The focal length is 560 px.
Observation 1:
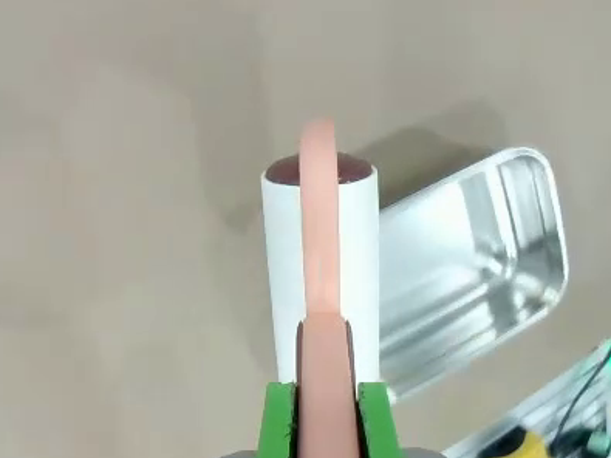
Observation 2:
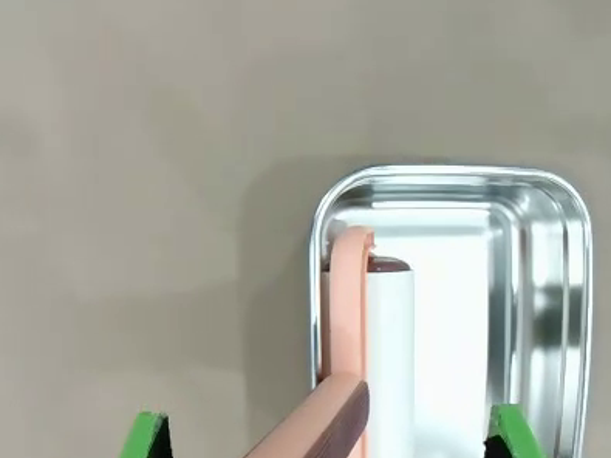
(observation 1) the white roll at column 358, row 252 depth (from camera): 205 millimetres.
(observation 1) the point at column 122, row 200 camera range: 333 millimetres.
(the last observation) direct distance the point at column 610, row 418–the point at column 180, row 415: 248 millimetres.
